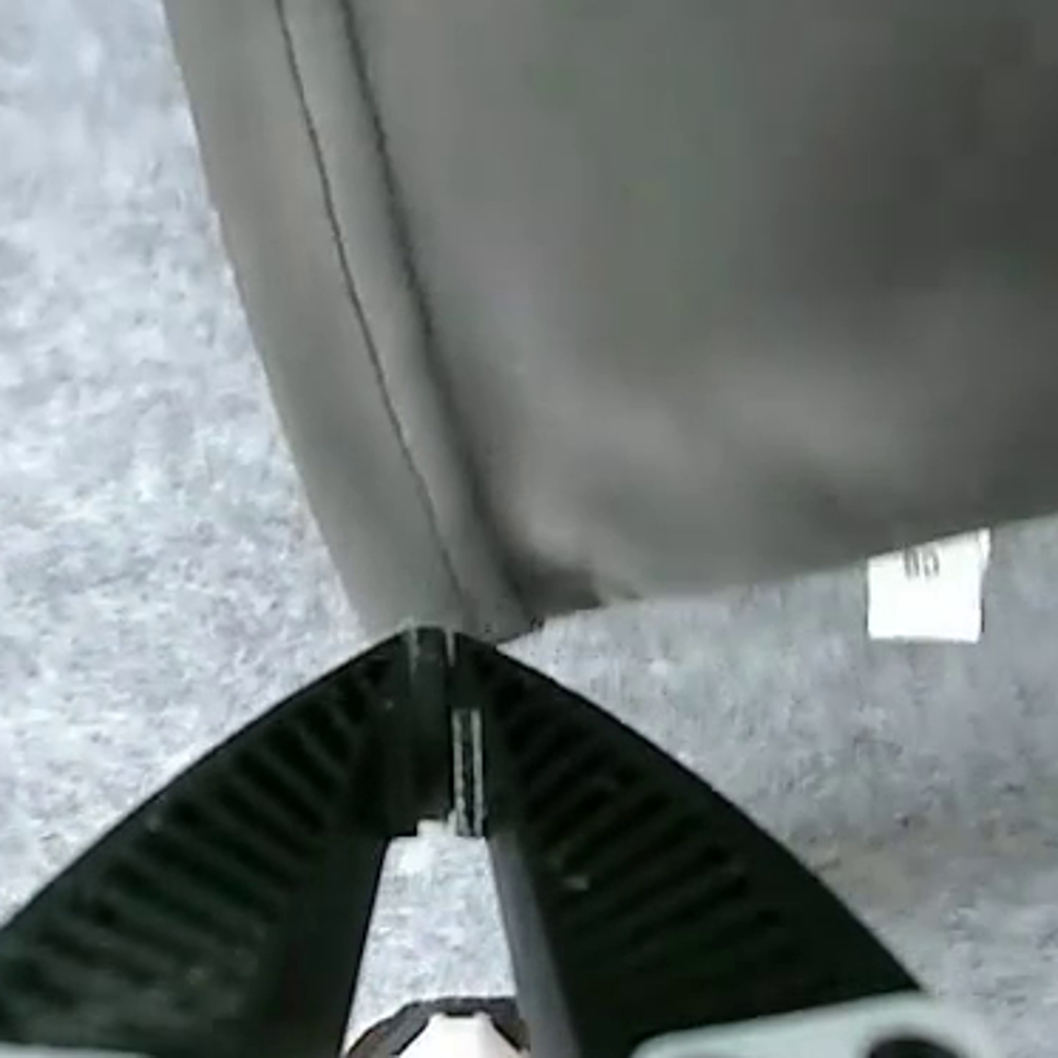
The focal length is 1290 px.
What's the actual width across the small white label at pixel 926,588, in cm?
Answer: 1.7
